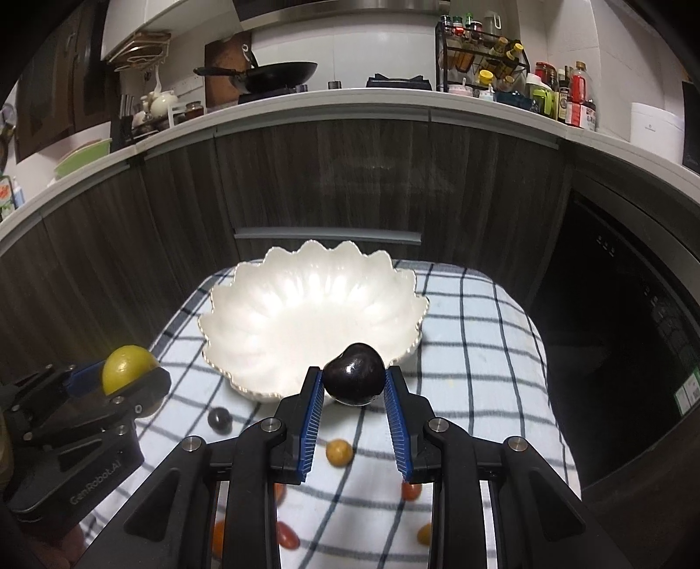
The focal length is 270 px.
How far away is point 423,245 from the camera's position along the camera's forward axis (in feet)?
2.413

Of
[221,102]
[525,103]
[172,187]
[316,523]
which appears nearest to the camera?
[316,523]

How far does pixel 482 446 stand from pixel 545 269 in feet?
2.663

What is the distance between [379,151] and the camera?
588 millimetres

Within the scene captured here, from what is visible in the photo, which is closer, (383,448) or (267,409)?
(383,448)

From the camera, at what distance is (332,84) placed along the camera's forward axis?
563mm

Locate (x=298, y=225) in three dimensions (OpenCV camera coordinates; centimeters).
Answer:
(-16.1, -22.2, 75.8)

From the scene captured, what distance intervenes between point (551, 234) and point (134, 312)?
1416 millimetres

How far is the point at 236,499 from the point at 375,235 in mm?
733

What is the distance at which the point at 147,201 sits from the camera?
0.745 m

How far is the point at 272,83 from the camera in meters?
0.660

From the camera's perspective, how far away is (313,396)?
0.309 feet

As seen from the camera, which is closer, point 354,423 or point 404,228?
point 354,423

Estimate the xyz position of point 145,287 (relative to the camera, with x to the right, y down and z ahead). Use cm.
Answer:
(-80.2, -5.5, 81.4)

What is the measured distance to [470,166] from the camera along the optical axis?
565mm

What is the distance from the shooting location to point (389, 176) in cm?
62.7

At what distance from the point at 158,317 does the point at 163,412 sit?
85.9 centimetres

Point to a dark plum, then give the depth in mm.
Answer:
[355, 380], 112 mm
